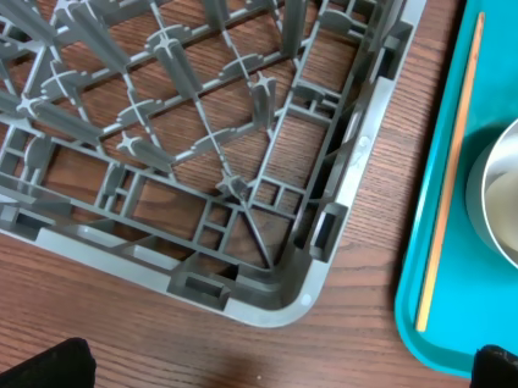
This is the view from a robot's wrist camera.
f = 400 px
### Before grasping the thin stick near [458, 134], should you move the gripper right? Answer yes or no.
Yes

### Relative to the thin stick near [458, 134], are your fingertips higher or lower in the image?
Lower

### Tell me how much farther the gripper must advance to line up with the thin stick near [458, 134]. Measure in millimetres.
Around 219 mm

